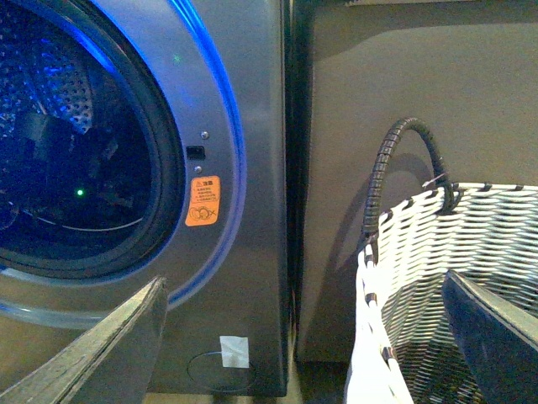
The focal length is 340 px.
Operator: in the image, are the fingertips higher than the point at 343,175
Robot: no
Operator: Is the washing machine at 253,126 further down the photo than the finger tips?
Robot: no
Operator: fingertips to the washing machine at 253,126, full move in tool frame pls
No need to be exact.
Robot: left 2 centimeters, then down 2 centimeters, then forward 23 centimeters
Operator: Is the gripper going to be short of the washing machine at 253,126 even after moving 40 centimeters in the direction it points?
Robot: no
